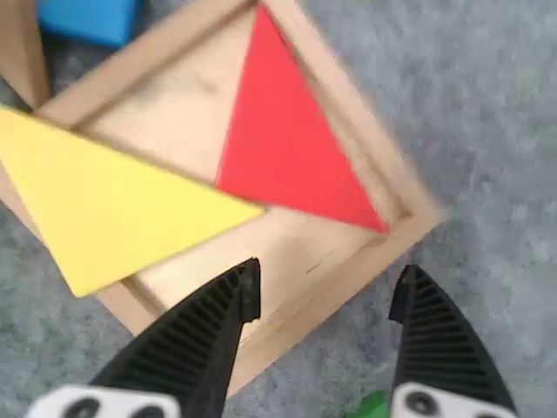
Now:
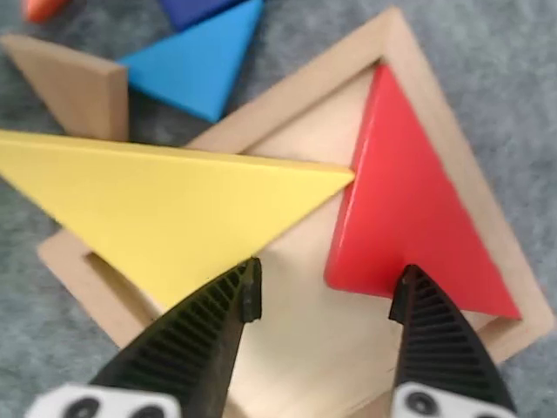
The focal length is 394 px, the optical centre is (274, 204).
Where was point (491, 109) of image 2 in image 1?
[353, 24]
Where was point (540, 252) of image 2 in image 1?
[421, 144]
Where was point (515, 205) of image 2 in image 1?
[391, 105]
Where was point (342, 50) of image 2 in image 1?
out of view
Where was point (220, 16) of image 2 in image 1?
out of view
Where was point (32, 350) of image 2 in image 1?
out of view
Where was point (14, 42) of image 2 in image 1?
out of view
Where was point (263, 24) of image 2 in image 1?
out of view
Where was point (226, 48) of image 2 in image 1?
out of view
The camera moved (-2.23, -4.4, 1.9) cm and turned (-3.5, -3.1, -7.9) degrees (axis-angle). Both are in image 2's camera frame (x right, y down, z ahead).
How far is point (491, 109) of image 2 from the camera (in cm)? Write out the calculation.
Match in image 1: (353, 24)
Lens distortion: small
With the camera's turn undone = (353, 24) rotated by (3.5, 3.1, 7.9) degrees = (405, 6)
Parallax in y = 6 - 109 = -103 px
Pixels from centre = 6 - 204 = -198 px
Depth = (focal length * move down - pixels from centre * move ahead) / parallax = (394 * (-4.4) - (-198) * 1.9) / (-103) = (-1733.6 - (-376.2)) / (-103) = -1357.4 / (-103) = 13.2 cm
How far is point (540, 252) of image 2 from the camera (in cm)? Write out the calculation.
Match in image 1: (421, 144)
Lens distortion: small
With the camera's turn undone = (421, 144) rotated by (3.5, 3.1, 7.9) degrees = (456, 141)
Parallax in y = 141 - 252 = -111 px
Pixels from centre = 141 - 204 = -63 px
Depth = (focal length * move down - pixels from centre * move ahead) / parallax = (394 * (-4.4) - (-63) * 1.9) / (-111) = (-1733.6 - (-119.7)) / (-111) = -1613.9 / (-111) = 14.5 cm
